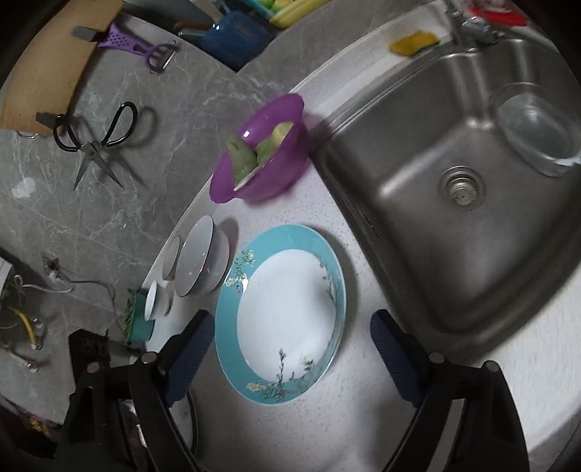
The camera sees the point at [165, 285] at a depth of 66.5 cm.
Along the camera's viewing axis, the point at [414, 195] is 43.7 cm out.
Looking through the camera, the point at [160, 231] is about 56.8 cm away.
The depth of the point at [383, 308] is 19.2 cm.
